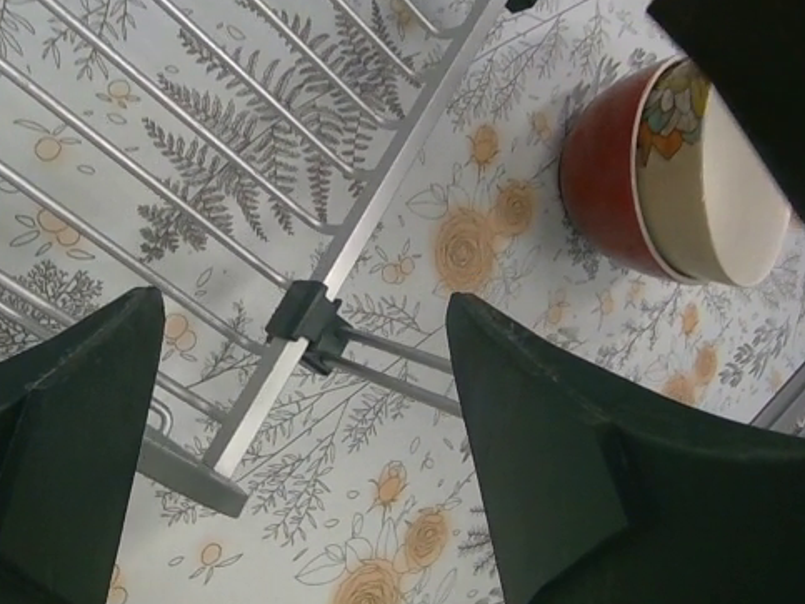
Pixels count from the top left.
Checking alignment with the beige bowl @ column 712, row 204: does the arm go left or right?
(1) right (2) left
1
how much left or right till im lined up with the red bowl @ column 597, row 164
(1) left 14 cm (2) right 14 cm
2
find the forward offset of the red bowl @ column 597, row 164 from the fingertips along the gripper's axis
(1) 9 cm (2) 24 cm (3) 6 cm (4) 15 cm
4
